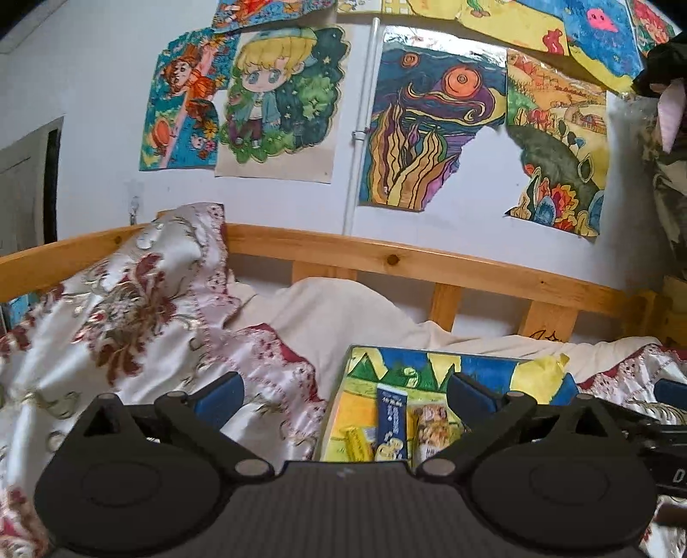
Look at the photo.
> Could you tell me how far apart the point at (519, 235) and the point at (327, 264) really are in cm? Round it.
38 centimetres
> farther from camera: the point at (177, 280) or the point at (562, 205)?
the point at (562, 205)
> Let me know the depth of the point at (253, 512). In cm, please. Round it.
5 centimetres
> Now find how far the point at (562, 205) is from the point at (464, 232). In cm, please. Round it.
23 centimetres
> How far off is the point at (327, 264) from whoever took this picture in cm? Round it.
56 centimetres
